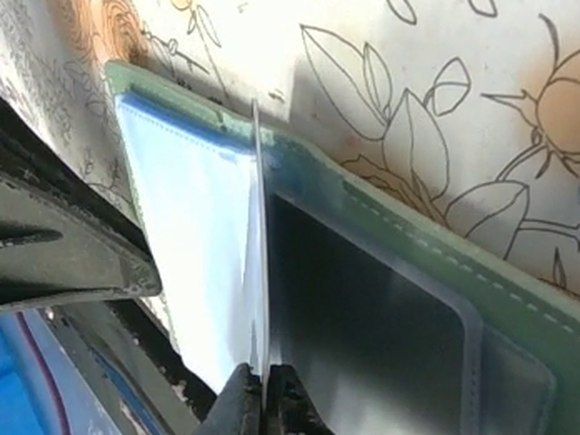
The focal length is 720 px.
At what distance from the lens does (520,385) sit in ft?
0.356

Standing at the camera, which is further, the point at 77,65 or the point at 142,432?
the point at 142,432

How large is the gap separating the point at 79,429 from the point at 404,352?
19.98 inches

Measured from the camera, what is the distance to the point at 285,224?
15.3 centimetres

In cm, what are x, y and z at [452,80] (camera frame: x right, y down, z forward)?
(2.4, -2.0, 10.8)

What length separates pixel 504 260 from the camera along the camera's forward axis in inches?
4.40

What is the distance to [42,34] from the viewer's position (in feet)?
0.856

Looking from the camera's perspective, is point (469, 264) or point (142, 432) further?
point (142, 432)

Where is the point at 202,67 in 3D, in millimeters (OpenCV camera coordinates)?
(-20, -34, 171)

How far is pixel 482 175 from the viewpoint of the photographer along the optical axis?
110 mm

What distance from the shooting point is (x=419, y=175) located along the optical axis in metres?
0.122

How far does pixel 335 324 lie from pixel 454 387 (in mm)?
33

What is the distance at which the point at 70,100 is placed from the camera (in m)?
0.263

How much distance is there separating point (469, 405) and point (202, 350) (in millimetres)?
108

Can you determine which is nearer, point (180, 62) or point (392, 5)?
point (392, 5)

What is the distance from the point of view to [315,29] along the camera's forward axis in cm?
13.1

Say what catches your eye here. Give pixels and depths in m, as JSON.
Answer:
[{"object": "open card holder", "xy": [490, 380], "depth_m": 0.115}, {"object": "credit card", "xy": [260, 239], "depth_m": 0.152}]

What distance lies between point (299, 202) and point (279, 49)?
0.098ft
